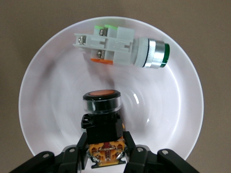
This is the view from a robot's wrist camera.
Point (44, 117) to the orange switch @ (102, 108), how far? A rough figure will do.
Approximately 78 mm

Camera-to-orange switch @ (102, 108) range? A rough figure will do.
Approximately 116 mm

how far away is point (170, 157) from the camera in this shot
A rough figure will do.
Approximately 102 mm

